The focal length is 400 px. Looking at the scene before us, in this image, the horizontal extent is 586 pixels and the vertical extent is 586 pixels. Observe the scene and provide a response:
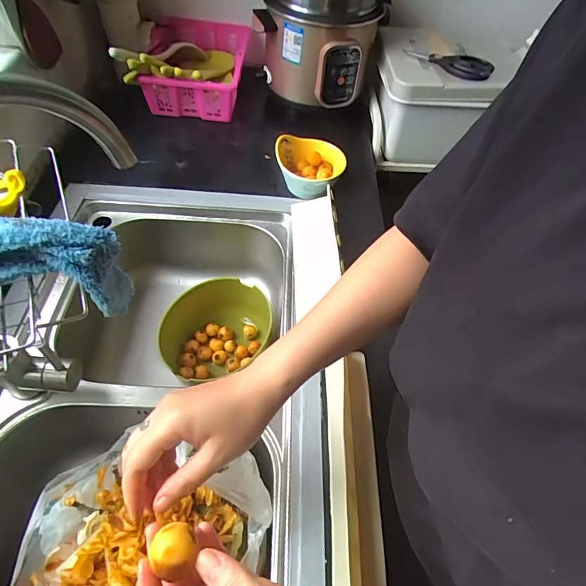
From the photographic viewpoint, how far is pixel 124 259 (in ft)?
2.479

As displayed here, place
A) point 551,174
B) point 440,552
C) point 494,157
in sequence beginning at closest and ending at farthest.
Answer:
point 551,174
point 494,157
point 440,552

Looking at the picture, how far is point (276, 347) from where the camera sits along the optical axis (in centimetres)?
33.3

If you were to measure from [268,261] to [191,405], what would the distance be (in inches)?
20.40

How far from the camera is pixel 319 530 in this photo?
431mm

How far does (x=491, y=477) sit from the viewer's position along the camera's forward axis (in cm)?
22.6

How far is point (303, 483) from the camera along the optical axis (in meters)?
0.460

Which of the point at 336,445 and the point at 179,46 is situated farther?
the point at 179,46

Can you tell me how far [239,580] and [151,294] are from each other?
667 mm

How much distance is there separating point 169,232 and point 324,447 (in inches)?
18.66

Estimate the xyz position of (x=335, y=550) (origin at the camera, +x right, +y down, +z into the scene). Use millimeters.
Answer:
(45, 271, 415)

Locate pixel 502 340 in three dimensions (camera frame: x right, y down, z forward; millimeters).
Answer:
(119, 27, 224)

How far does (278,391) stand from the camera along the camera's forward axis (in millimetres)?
308

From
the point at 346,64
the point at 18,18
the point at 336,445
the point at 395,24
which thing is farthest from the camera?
the point at 395,24

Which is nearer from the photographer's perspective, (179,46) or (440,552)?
(440,552)

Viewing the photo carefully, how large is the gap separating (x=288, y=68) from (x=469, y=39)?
1.646 ft

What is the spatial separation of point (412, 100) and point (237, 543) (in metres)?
0.767

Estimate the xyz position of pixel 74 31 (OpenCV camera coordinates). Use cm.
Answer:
(-38.5, -46.1, 69.8)

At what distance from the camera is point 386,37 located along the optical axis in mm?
899

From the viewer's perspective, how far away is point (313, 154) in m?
0.728

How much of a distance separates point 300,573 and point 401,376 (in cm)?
24.0

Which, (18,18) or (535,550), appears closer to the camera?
(535,550)

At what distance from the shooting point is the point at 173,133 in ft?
2.649
